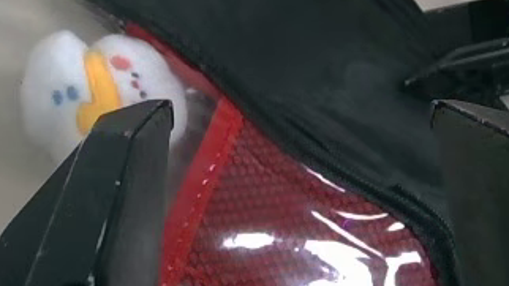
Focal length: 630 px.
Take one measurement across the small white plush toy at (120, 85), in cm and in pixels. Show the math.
Physical size ≈ 5.6 cm
Opposite edges: (22, 102), (176, 77)
Size in the image = sqrt((176 - 22)^2 + (102 - 77)^2) = 156 px
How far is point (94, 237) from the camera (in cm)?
6.5
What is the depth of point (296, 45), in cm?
32.3
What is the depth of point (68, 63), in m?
0.203
